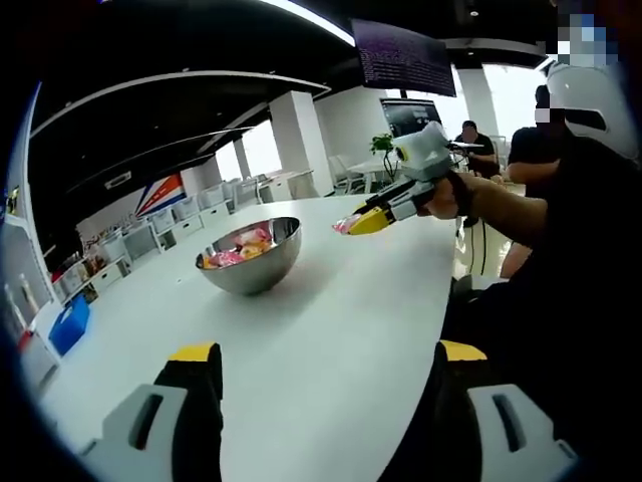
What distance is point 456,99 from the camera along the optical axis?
292.8cm

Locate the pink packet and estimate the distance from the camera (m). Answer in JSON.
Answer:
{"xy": [345, 226], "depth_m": 0.299}

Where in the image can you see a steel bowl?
[251,257]

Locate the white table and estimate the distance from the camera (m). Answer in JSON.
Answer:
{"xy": [331, 311], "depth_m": 0.271}

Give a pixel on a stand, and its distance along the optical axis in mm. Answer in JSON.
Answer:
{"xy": [411, 115], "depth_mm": 809}

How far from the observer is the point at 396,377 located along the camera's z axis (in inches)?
6.39

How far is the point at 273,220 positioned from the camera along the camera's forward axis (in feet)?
1.407

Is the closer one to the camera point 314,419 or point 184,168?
point 314,419

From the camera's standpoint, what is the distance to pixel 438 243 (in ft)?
1.190

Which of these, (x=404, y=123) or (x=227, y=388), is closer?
(x=227, y=388)

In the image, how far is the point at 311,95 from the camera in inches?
156.62

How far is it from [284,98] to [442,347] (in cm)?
485.0

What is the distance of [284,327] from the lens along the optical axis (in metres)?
0.260

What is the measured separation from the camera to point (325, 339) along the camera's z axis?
229 millimetres

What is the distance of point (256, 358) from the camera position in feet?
0.710

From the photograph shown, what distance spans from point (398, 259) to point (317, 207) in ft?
1.711

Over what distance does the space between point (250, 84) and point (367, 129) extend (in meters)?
2.741

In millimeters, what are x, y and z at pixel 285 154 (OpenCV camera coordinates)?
(-955, -1989, 4299)

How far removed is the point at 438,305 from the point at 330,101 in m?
5.493

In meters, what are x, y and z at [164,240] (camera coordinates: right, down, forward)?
(-1.886, -0.046, 1.882)

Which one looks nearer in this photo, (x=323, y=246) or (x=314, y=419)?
(x=314, y=419)
